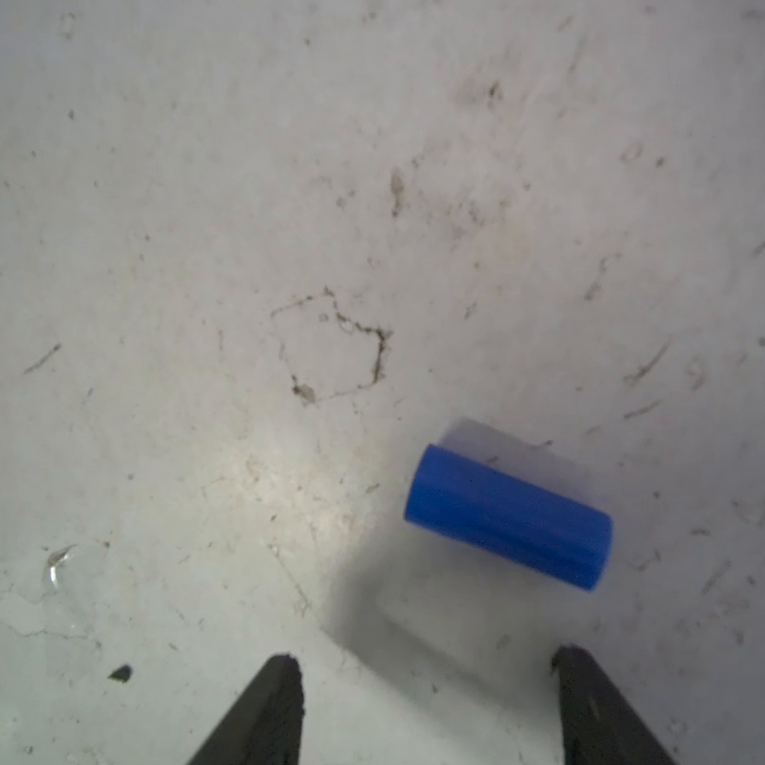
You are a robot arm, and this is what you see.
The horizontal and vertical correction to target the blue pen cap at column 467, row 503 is 0.9cm right and 3.2cm up.
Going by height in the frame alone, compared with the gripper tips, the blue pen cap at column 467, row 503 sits higher.
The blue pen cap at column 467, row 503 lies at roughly 8.7cm from the camera.
